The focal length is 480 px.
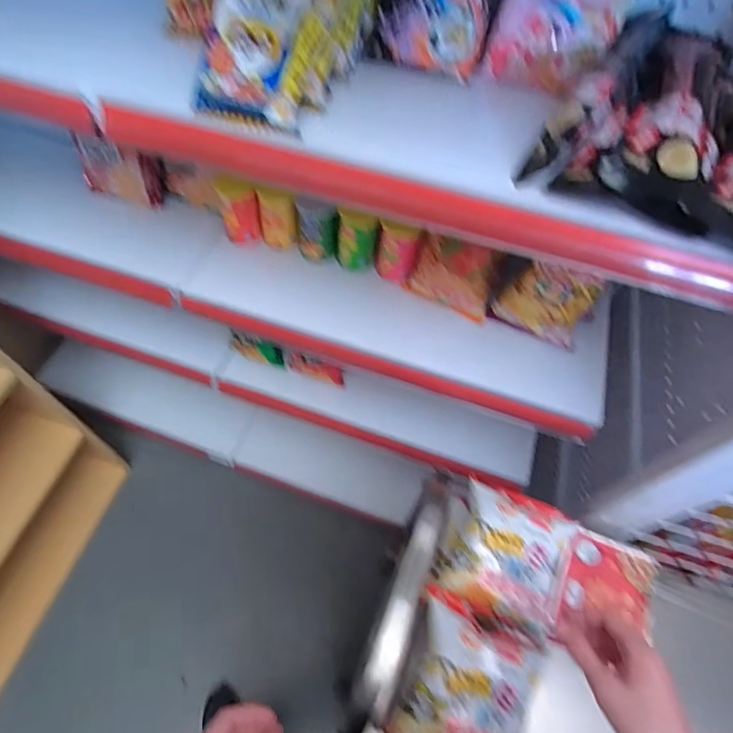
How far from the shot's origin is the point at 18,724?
1206 mm

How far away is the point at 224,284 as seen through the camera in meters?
0.940

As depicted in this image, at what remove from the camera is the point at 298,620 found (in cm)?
140.8

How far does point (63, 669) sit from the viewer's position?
1.283 metres

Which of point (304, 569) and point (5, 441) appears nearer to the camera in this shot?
point (5, 441)

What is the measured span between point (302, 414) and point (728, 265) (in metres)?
0.766

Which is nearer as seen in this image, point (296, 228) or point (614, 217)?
point (614, 217)

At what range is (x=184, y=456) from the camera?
4.819 feet

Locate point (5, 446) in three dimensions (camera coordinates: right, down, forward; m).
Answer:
(-0.803, 0.179, 0.997)

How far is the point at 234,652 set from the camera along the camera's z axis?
4.470 feet

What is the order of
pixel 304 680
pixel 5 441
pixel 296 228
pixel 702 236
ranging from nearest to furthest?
pixel 702 236
pixel 296 228
pixel 5 441
pixel 304 680

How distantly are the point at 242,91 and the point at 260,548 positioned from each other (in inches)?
51.50

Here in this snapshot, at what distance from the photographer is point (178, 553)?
1435 millimetres

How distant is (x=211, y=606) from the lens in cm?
140.3

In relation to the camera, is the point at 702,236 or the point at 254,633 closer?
the point at 702,236

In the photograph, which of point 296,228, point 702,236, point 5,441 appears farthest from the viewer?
point 5,441

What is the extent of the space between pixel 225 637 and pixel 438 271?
1259 millimetres

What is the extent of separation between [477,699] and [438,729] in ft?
0.186

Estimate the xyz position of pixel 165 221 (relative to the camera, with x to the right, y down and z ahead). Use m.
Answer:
(-0.394, -0.280, 0.896)

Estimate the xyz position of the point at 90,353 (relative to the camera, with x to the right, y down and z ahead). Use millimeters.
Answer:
(-820, -36, 1347)

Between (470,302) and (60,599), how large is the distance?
1.439 meters

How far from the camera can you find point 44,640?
4.268 feet

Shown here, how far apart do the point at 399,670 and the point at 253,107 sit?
0.709m
